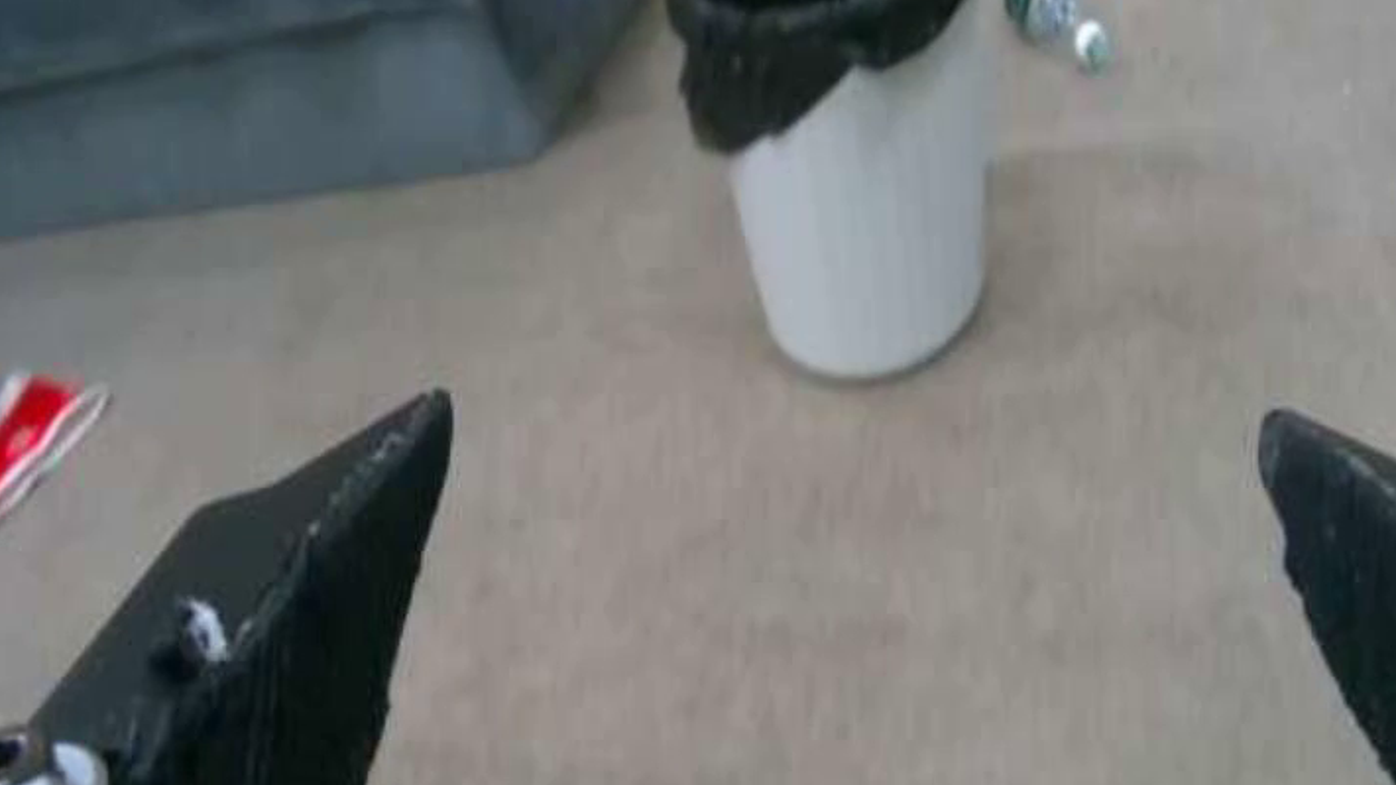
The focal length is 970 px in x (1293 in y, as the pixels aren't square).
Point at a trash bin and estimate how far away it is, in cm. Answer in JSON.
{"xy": [826, 14], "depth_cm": 64.2}
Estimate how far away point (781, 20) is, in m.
0.655
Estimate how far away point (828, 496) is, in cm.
75.5
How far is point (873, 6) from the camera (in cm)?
64.1
